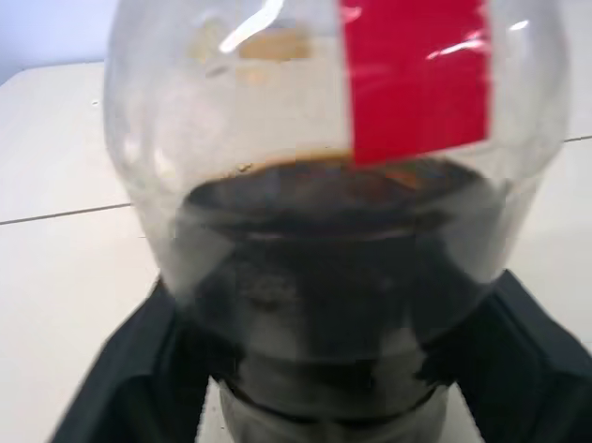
Q1. what depth is the surface at (x=584, y=134) at
Report lengths in cm. Leave out the unit.
A1. 19.8

Q2. Say how far the surface at (x=473, y=413) is from the surface at (x=582, y=364). Report lengths in cm. Leave out the unit.
A2. 2.1

Q3. Could you estimate how far the surface at (x=201, y=396) is from the camera (cm)? Leave out the unit.
A3. 7.1

Q4. How far into the scene is the surface at (x=582, y=364), counting from the camera (cm)? Leave out the unit.
A4. 6.1

Q5. Give me the depth of the surface at (x=473, y=413). Report lengths in cm. Leave out the unit.
A5. 7.0

Q6. Measure how far the surface at (x=516, y=286) and the surface at (x=171, y=301) are from each other. Report lengths in cm. Leave out the unit.
A6. 6.7

Q7. From the camera's point of view, which is nearer: the surface at (x=43, y=214) or the surface at (x=171, y=301)?
A7. surface at (x=171, y=301)

